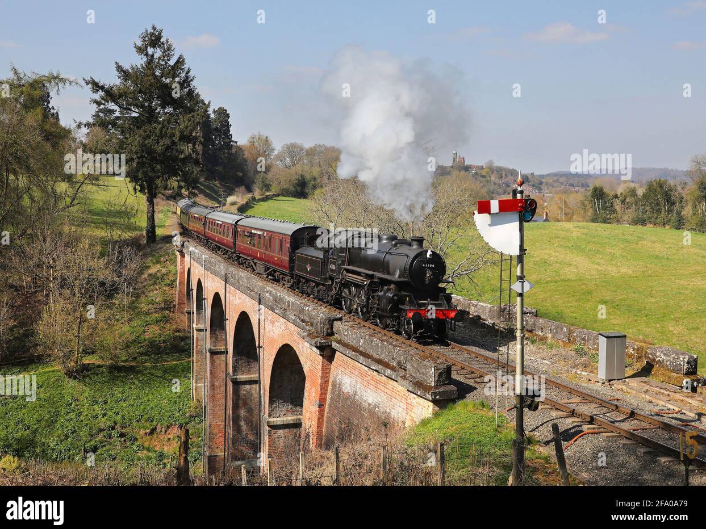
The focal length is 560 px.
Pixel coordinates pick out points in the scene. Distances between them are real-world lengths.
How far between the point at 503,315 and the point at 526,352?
10.2 ft

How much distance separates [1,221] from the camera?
3486 centimetres

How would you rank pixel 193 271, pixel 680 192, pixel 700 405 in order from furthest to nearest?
1. pixel 680 192
2. pixel 193 271
3. pixel 700 405

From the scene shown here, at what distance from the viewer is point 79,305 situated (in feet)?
95.0

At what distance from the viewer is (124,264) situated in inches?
1441

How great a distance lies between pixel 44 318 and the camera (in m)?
28.4

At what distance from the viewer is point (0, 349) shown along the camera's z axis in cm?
2927

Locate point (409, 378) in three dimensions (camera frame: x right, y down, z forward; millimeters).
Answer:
(1048, 2125, 10455)

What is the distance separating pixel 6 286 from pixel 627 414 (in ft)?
109

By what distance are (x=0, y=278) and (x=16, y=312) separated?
2.50 meters

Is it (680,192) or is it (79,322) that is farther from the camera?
(680,192)

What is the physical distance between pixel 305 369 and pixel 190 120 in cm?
2885

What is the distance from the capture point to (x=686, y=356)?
42.2ft

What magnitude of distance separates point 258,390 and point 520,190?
20.8 metres

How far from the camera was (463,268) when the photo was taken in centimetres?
2884

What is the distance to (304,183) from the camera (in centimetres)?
7663

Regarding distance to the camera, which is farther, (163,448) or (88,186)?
(88,186)

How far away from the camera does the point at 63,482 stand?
9.57m

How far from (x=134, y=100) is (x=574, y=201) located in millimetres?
60189

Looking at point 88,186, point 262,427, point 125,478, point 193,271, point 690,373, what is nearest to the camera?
point 690,373

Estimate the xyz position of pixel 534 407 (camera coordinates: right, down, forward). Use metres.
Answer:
(2.43, 1.92, 7.54)

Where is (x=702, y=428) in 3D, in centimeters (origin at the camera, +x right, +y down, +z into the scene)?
(593, 278, 956)

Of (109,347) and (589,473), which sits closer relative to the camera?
(589,473)
